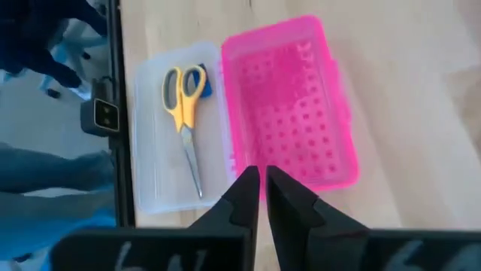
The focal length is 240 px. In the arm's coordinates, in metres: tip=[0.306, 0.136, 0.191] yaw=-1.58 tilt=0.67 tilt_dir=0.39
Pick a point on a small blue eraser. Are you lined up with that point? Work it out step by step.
Small blue eraser: at (207, 87)
Spot straight below the gripper: (296, 189)
Error right in the image: about -0.116 m
Error up in the image: about 0.143 m
Image right, in the arm's axes = (cos(yaw), sin(yaw)) = (cos(-1.58), sin(-1.58)) = (-0.009, -1.000)
Image up, in the arm's axes = (-sin(yaw), cos(yaw)) = (1.000, -0.009)
Move = error right * image right + error up * image up = -0.116 * (-0.009, -1.000) + 0.143 * (1.000, -0.009) = (0.144, 0.115) m
New position = tip + move = (0.306, 0.136) + (0.144, 0.115) = (0.450, 0.251) m
Length of the move = sqrt(0.144^2 + 0.115^2) = 0.184 m
Lined up (within 0.02 m)? 0.184 >= 0.02, so no
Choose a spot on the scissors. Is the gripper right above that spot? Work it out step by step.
Scissors: at (185, 105)
Spot straight below the gripper: (296, 189)
Error right in the image: about -0.146 m
Error up in the image: about 0.116 m
Image right, in the arm's axes = (cos(yaw), sin(yaw)) = (cos(-1.58), sin(-1.58)) = (-0.009, -1.000)
Image up, in the arm's axes = (-sin(yaw), cos(yaw)) = (1.000, -0.009)
Move = error right * image right + error up * image up = -0.146 * (-0.009, -1.000) + 0.116 * (1.000, -0.009) = (0.117, 0.145) m
New position = tip + move = (0.306, 0.136) + (0.117, 0.145) = (0.423, 0.281) m
Length of the move = sqrt(0.117^2 + 0.145^2) = 0.186 m
Lined up (within 0.02 m)? 0.186 >= 0.02, so no
